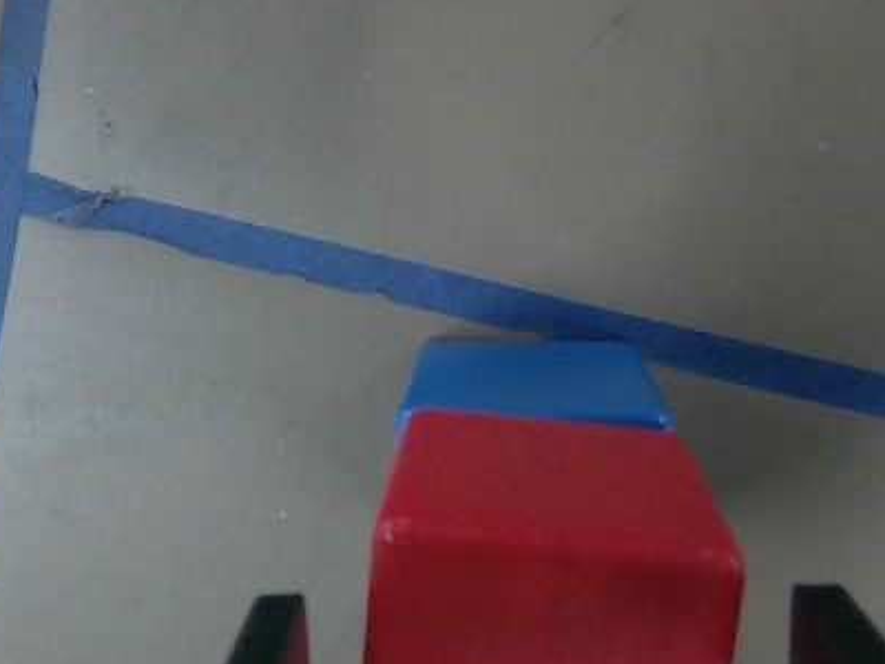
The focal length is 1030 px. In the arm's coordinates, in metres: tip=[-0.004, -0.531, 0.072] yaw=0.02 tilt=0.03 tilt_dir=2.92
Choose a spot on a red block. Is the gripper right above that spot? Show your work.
Red block: pixel (560, 572)
Spot straight below the gripper: (544, 631)
Offset right in the picture: about 0.001 m
Offset up in the picture: about 0.019 m
Picture right, in the arm's axes = (cos(yaw), sin(yaw)) = (cos(0.02), sin(0.02)) = (1.000, 0.020)
Picture up, in the arm's axes = (-sin(yaw), cos(yaw)) = (-0.020, 1.000)
Move = offset right * picture right + offset up * picture up = 0.001 * (1.000, 0.020) + 0.019 * (-0.020, 1.000) = (0.001, 0.019) m
Goal = tip + move = (-0.004, -0.531) + (0.001, 0.019) = (-0.003, -0.512) m
Length of the move = sqrt(0.001^2 + 0.019^2) = 0.019 m
Lined up (within 0.02 m)? 0.019 < 0.02, so yes
